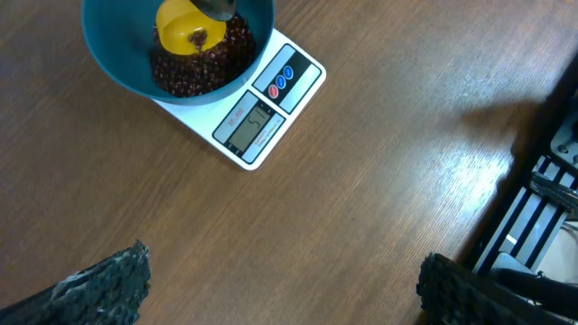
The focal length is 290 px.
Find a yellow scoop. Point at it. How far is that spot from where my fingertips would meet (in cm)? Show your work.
Where the fingertips would meet: at (286, 266), depth ≈ 9.5 cm
Yellow scoop: at (181, 21), depth ≈ 26.7 cm
Ahead = object depth - fingertip depth = 26.7 - 9.5 = 17.2 cm
Right of the fingertips ≈ -9.8 cm
Down from the fingertips ≈ -16.4 cm
Total distance = sqrt(ahead^2 + right^2 + down^2) = sqrt(17.2^2 + (-9.8)^2 + (-16.4)^2) = 25.7 cm
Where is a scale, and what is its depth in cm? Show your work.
Position in the image: (244, 122)
Edge pixels: (203, 139), (283, 34)
Size in the image = sqrt((283 - 203)^2 + (139 - 34)^2) = 132 px
True size ≈ 15.3 cm
Depth = focal length * true size / size in the image = 290 * 15.3 / 132 = 33.6 cm
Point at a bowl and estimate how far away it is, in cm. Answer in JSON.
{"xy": [117, 19], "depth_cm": 28.9}
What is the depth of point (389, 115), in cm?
36.0
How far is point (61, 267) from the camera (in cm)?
31.5
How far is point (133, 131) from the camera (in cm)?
34.1
